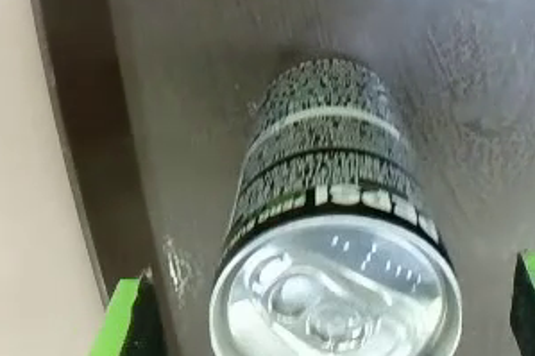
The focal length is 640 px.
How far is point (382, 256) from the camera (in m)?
0.122
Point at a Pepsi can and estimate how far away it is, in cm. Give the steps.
Position in the image: (333, 240)
Endpoints: (213, 283), (421, 207)
Apparent size = √((421 − 213)² + (283 − 207)²) = 221 px
Actual size ≈ 4.5 cm
Depth = focal length × actual size ÷ apparent size = 640 × 4.5 ÷ 221 = 13.0 cm
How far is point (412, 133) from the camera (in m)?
0.239
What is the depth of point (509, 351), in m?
0.284
